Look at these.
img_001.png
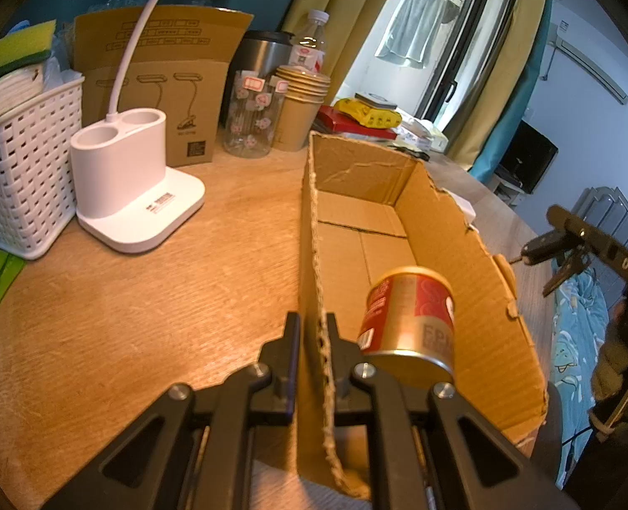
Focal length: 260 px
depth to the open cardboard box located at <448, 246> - 0.189 m
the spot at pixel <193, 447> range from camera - 0.054 m
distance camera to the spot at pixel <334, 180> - 0.261 m
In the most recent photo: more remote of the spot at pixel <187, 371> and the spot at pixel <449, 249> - the spot at pixel <449, 249>
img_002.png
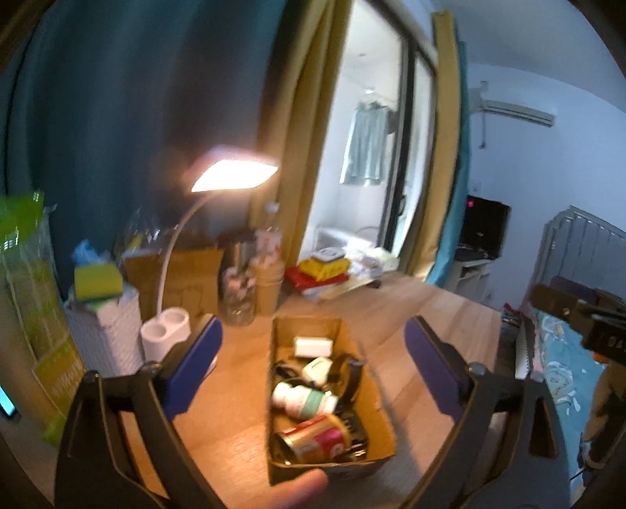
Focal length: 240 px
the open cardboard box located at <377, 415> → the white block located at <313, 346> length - 0.160 m
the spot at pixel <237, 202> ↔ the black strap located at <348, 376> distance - 0.404 m
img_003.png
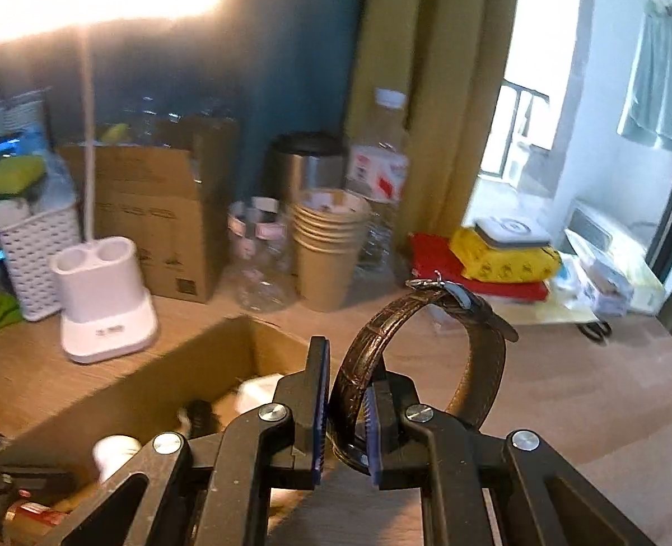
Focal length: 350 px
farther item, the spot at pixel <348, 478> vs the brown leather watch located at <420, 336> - the brown leather watch located at <420, 336>
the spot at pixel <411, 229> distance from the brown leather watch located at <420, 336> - 0.168 m
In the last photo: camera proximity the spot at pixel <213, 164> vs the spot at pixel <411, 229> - the spot at pixel <213, 164>
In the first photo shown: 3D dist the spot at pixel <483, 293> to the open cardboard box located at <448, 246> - 0.055 m
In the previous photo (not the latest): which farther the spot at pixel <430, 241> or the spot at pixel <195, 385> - the spot at pixel <430, 241>
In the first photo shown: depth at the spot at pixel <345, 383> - 0.073 m
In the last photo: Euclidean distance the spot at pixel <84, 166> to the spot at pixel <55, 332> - 0.170 m
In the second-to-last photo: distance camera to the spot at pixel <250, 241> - 0.492 m
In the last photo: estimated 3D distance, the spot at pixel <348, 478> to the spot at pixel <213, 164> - 0.292 m
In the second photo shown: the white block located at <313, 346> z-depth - 0.354 m
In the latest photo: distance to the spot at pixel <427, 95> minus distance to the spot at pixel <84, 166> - 0.098 m
